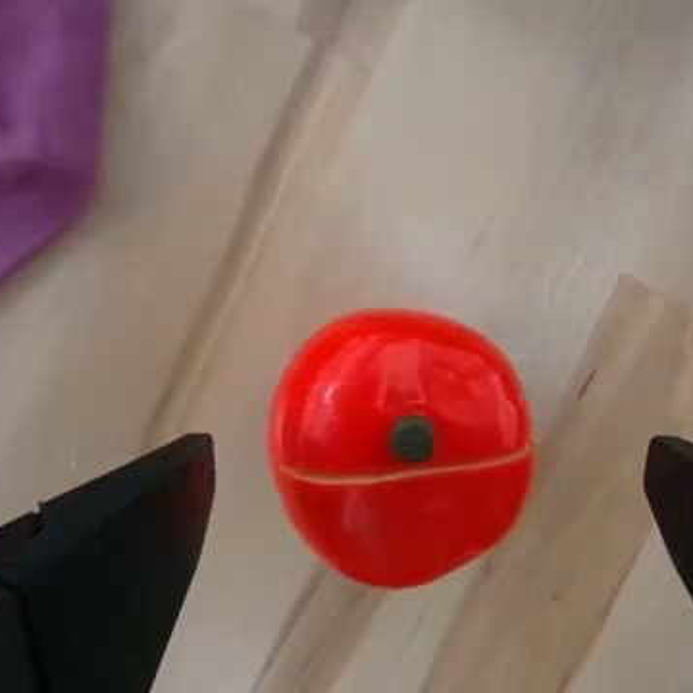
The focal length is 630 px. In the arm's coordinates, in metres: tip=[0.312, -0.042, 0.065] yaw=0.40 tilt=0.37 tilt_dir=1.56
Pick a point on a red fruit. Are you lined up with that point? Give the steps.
Red fruit: pixel (401, 472)
Going straight down, the gripper lands at: (431, 458)
Error right in the image ≈ -0.005 m
Error up in the image ≈ -0.003 m
Image right, in the arm's axes = (cos(yaw), sin(yaw)) = (cos(0.40), sin(0.40)) = (0.921, 0.389)
Image up, in the arm's axes = (-sin(yaw), cos(yaw)) = (-0.389, 0.921)
Move = error right × image right + error up × image up = -0.005 × (0.921, 0.389) + (-0.003) × (-0.389, 0.921) = (-0.003, -0.005) m
Target = tip + move = (0.312, -0.042) + (-0.003, -0.005) = (0.309, -0.047) m
Distance to move = √((-0.003)² + (-0.005)²) = 0.006 m
Lined up (within 0.02 m)? 0.006 < 0.02, so yes
